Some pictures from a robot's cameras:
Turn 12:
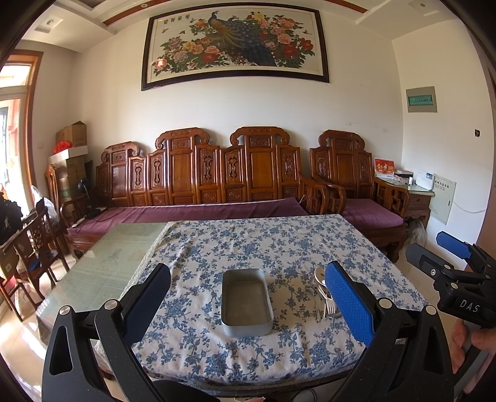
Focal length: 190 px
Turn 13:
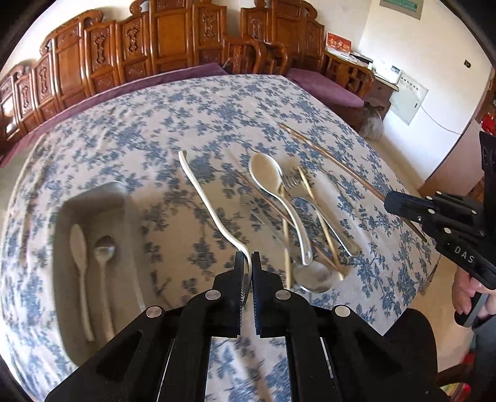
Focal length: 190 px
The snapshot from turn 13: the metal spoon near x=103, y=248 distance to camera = 0.19 meters
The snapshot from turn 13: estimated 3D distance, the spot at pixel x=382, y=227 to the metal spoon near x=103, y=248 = 0.42 meters
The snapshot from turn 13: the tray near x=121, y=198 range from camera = 0.21 meters
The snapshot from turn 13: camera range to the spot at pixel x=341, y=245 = 0.24 meters
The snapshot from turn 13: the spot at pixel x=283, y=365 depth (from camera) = 0.15 meters
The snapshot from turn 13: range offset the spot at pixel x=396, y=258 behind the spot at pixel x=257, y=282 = 0.15 meters
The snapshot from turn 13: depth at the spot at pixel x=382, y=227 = 0.27 meters
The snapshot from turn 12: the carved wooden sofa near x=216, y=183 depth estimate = 1.63 meters
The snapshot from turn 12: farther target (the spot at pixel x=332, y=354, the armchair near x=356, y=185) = the armchair near x=356, y=185
